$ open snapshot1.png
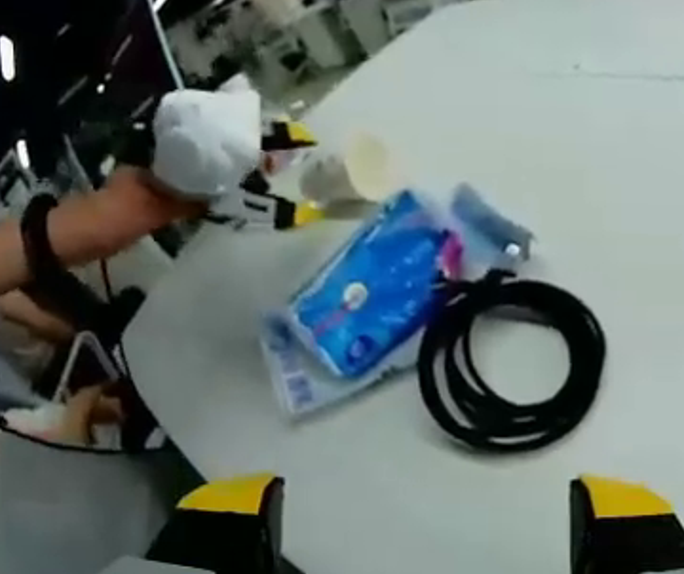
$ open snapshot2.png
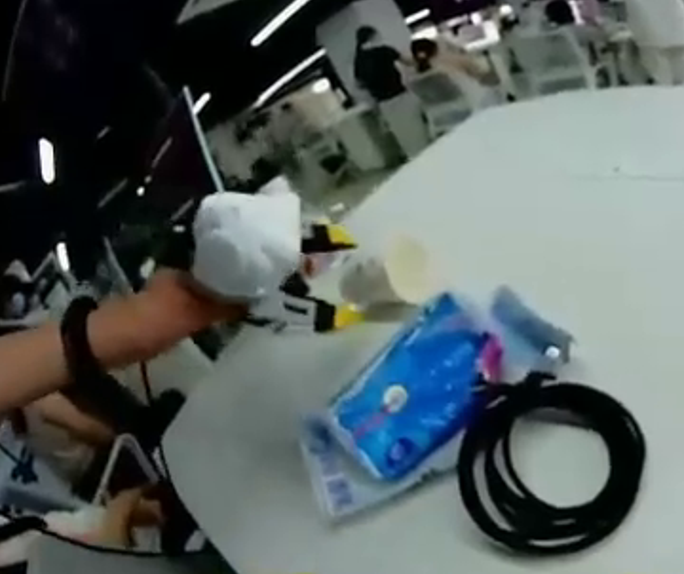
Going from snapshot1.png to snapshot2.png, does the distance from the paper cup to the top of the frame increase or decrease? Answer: increase
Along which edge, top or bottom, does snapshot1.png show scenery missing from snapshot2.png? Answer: bottom
